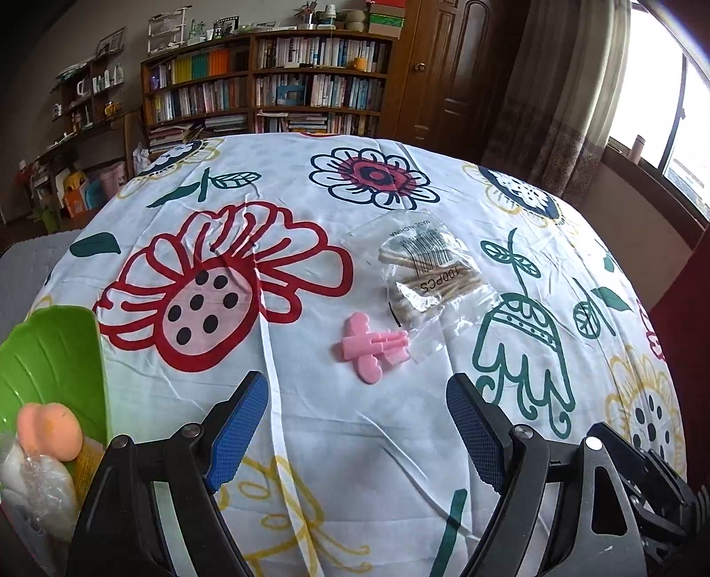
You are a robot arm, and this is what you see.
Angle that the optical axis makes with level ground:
49 degrees
